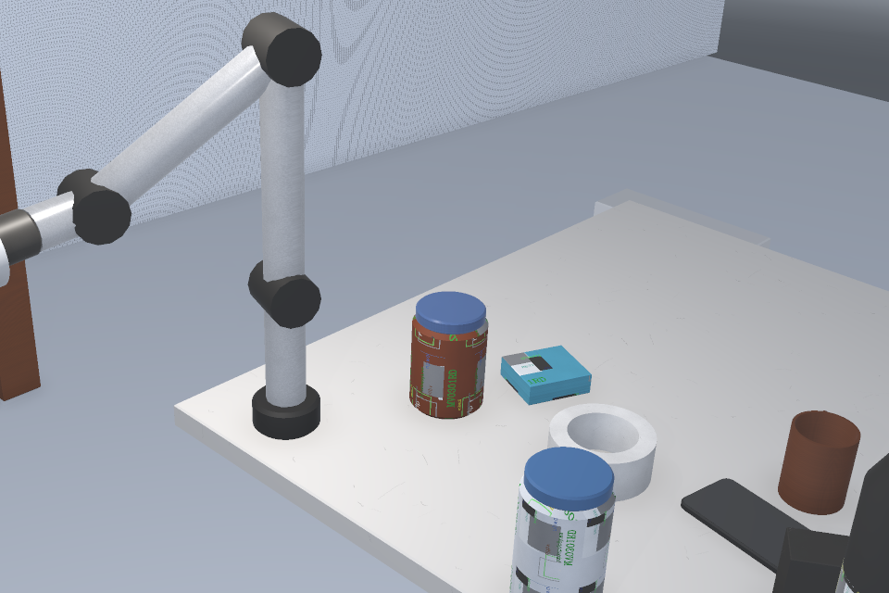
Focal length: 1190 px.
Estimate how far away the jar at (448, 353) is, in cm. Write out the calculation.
Physical size ≈ 14.3 cm
Edge pixels: (445, 419), (451, 292)
Size in pixels = sqrt((451 - 445)^2 + (419 - 292)^2) = 127 px
Depth = focal length * physical size / size in pixels = 1190 * 14.3 / 127 = 134.0 cm
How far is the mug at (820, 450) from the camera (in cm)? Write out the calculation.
Physical size ≈ 10.8 cm
Edge pixels: (805, 512), (830, 412)
Size in pixels = sqrt((830 - 805)^2 + (512 - 412)^2) = 103 px
Depth = focal length * physical size / size in pixels = 1190 * 10.8 / 103 = 124.8 cm
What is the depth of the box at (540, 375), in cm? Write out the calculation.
Physical size ≈ 9.2 cm
Edge pixels: (507, 382), (584, 367)
Size in pixels = sqrt((584 - 507)^2 + (382 - 367)^2) = 78 px
Depth = focal length * physical size / size in pixels = 1190 * 9.2 / 78 = 140.4 cm
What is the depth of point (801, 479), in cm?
121.8
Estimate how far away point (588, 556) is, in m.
1.014
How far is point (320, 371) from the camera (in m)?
1.436
